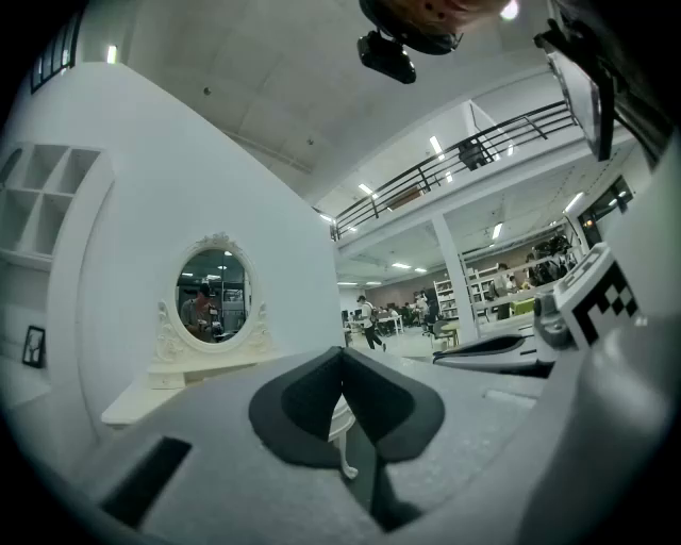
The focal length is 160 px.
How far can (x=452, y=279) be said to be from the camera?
7.602ft

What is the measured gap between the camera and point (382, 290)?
17.965 feet

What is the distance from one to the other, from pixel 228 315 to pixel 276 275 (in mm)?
432

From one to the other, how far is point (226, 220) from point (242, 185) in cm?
37.9

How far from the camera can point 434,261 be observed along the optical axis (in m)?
5.305

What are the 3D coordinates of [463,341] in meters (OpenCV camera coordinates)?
(1.954, 1.145, 2.073)

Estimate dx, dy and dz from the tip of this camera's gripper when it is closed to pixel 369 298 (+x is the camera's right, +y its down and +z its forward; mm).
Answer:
(990, 950, 5331)

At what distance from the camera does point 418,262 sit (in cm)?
518.8

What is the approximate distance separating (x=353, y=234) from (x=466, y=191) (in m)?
2.575

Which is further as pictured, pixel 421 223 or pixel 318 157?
pixel 318 157

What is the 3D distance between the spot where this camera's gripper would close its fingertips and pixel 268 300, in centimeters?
106.2

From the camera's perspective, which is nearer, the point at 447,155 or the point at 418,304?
the point at 447,155

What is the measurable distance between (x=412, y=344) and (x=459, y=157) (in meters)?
4.648

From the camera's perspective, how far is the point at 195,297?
0.730m

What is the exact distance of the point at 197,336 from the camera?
672 millimetres

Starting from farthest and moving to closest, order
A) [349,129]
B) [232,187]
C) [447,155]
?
[349,129] → [447,155] → [232,187]

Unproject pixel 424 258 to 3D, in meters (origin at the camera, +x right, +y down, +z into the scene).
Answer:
(2.842, -0.394, 5.121)

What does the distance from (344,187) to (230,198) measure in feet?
16.847

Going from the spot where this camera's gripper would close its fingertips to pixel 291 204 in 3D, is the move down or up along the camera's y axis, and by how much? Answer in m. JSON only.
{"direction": "up", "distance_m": 0.678}

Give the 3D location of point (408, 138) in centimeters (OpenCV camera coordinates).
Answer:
(202.8, -395.5, 384.6)

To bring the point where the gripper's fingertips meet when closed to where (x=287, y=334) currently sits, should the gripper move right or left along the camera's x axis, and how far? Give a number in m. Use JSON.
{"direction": "left", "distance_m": 0.382}

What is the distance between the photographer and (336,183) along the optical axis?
496.0 centimetres

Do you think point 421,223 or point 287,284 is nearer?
point 287,284

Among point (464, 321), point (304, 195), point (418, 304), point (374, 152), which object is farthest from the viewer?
point (304, 195)

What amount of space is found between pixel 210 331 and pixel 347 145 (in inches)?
214.42

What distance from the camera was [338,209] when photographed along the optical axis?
6.119 meters

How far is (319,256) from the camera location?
1538 millimetres
